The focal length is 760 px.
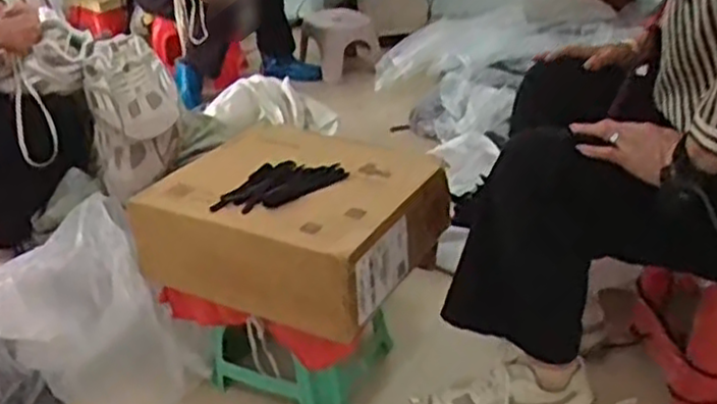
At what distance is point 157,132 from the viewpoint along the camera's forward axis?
1.451 m

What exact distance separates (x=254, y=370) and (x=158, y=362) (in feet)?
0.553

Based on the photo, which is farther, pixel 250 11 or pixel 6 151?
pixel 250 11

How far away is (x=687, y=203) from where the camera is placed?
88.7 cm

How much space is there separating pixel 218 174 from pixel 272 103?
37.80 inches

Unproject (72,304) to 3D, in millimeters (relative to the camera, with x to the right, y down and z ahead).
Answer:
(-442, 158, 1180)

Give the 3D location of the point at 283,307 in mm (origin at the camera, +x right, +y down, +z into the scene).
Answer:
(-109, 153, 1109)

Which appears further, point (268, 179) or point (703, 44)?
point (268, 179)

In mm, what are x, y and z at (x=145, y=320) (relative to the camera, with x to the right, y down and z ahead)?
(-344, 191, 1229)

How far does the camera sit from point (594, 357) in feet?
4.213

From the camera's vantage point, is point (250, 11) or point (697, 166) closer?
point (697, 166)

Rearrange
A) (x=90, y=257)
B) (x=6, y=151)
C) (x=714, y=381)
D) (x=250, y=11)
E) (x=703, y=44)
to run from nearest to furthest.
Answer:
(x=703, y=44), (x=714, y=381), (x=90, y=257), (x=6, y=151), (x=250, y=11)

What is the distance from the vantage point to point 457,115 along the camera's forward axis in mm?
2147

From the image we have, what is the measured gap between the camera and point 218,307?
47.92 inches

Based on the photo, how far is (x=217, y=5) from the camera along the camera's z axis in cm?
261.5

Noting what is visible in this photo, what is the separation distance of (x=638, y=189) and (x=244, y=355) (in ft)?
2.195

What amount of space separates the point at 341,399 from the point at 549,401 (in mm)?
325

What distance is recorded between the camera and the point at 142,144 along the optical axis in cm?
147.1

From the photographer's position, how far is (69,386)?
4.136 feet

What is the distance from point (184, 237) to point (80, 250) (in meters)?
0.178

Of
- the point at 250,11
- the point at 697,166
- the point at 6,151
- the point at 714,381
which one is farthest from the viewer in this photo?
the point at 250,11

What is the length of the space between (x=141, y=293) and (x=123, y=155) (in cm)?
35.5

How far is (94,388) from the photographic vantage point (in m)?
1.265
